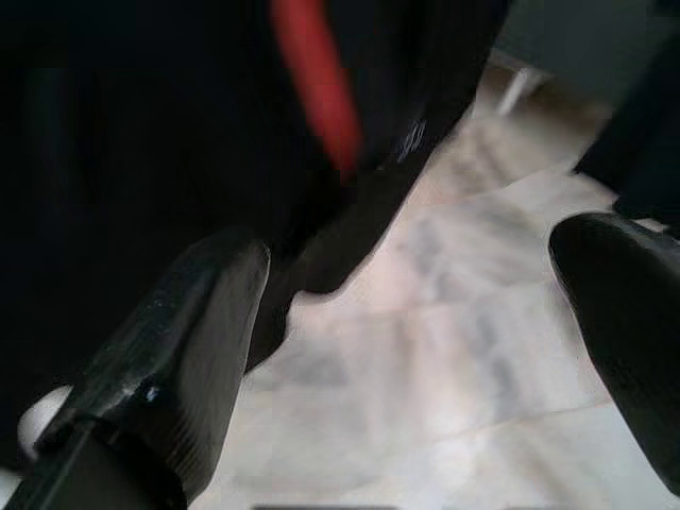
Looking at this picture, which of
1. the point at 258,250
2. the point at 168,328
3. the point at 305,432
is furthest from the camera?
the point at 305,432

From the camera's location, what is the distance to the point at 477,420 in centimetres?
80.4

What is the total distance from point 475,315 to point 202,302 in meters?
0.933

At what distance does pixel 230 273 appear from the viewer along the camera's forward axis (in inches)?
2.89

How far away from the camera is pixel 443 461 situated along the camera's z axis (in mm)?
758

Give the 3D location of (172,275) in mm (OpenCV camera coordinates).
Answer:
(-28, 4, 70)

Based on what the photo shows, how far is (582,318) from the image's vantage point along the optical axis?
88 mm

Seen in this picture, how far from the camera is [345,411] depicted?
0.783 m

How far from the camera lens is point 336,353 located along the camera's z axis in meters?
0.842

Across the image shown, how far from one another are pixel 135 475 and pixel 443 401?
2.713 feet

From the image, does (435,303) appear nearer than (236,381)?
No

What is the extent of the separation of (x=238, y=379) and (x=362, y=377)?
2.539 feet

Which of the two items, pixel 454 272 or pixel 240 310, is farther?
pixel 454 272

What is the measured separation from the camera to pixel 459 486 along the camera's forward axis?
2.433ft

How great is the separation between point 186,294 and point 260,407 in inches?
30.20

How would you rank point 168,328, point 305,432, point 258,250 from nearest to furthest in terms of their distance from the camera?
point 168,328, point 258,250, point 305,432

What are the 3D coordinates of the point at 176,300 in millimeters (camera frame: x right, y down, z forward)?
(-25, 8, 65)

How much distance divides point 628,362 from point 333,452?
2.458 ft

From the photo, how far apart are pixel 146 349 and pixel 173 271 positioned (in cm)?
1.6

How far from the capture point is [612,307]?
0.079m

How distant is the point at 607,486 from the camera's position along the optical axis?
77.3 cm

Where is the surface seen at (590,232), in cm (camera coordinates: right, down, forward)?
(5.0, -0.4, 8.5)
